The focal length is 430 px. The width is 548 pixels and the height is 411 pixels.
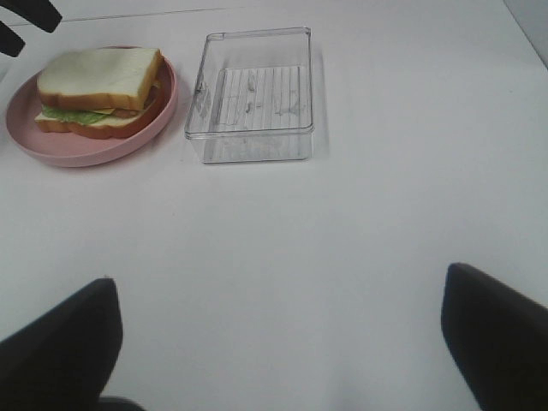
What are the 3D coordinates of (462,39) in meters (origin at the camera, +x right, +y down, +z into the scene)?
(0.245, -0.196, 0.563)

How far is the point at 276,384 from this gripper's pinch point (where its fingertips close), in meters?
0.225

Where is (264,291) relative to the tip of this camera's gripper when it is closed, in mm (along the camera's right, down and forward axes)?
(-9, 55, 244)

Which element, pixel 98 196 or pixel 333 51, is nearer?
pixel 98 196

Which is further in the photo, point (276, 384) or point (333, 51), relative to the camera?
point (333, 51)

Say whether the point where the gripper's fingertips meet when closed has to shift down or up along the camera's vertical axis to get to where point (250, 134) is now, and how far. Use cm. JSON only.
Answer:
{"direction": "up", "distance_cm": 8.8}

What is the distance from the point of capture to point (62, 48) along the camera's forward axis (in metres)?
0.641

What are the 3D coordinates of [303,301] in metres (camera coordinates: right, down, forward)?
(0.024, 0.092, 0.354)

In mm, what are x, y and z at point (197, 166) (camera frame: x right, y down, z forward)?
(-84, -26, 466)

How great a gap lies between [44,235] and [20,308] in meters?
0.076

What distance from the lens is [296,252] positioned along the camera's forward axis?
386 millimetres

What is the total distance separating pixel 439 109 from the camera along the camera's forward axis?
0.485 metres

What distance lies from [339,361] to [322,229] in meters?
0.119

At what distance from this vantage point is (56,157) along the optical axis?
0.458 metres

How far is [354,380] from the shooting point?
31.2 cm

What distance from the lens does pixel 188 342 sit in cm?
34.3

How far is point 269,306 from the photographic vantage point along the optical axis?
0.355m

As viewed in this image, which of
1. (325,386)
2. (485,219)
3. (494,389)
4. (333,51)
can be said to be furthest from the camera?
(333,51)

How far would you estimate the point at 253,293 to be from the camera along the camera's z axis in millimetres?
364

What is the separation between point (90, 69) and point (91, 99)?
52 mm

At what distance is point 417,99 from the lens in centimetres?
49.9

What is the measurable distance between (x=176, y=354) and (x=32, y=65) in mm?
496

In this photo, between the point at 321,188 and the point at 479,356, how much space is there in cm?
32.9

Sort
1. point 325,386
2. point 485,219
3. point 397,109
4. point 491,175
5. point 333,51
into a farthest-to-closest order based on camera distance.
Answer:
1. point 333,51
2. point 397,109
3. point 491,175
4. point 485,219
5. point 325,386

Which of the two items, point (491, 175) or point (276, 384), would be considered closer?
point (276, 384)

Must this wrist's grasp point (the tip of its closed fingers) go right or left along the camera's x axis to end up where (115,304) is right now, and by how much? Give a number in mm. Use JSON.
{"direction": "left", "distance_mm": 44}

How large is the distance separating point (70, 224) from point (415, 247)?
1.090ft
